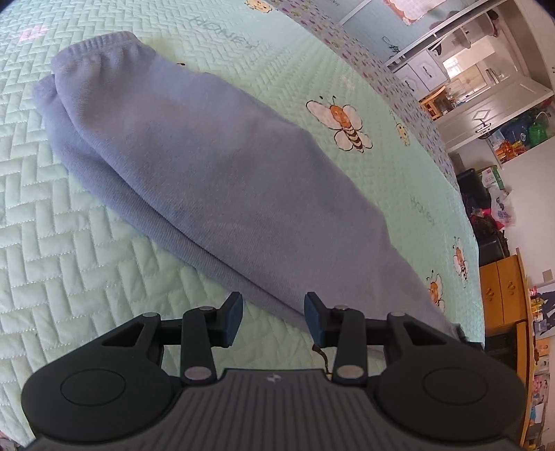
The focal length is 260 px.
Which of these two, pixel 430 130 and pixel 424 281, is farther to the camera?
pixel 430 130

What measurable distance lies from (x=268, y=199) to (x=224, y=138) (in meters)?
0.07

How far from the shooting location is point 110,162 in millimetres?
161

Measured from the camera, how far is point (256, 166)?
0.796 feet

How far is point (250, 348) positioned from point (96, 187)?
0.17 m

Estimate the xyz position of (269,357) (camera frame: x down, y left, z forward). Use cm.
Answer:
(10.0, 0.3, 19.4)

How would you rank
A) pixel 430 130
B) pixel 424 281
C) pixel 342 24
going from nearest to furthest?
pixel 424 281, pixel 430 130, pixel 342 24

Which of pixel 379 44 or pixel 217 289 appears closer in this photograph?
pixel 217 289

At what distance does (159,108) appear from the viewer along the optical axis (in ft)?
0.64

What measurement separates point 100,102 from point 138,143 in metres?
0.06

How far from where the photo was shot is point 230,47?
1.062 ft

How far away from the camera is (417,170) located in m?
0.62

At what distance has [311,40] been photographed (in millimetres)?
548

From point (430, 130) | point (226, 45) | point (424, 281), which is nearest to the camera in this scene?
point (226, 45)

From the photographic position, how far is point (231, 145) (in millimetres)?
232

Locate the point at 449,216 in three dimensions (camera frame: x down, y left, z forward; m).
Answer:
(-0.057, -0.558, 0.677)

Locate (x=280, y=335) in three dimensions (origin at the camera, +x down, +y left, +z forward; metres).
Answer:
(0.085, -0.006, 0.207)

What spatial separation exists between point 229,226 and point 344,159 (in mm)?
255

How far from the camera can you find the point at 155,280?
167mm

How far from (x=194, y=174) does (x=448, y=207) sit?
823mm

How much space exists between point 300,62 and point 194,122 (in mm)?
358

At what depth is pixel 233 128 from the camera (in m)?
0.24

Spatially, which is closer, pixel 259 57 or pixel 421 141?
pixel 259 57
